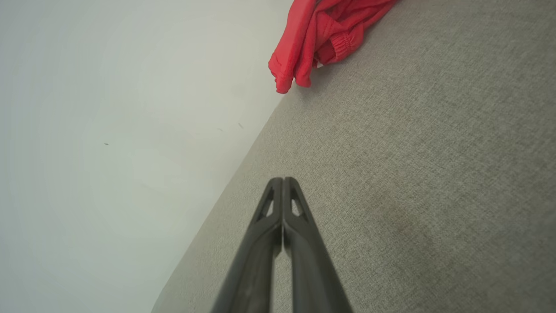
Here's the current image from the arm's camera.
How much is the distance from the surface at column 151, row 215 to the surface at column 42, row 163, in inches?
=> 10.1 inches.
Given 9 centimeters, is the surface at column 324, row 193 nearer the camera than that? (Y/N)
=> N.
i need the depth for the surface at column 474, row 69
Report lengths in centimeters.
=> 15.1 centimeters.
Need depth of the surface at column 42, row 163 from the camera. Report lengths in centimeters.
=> 54.6 centimeters.
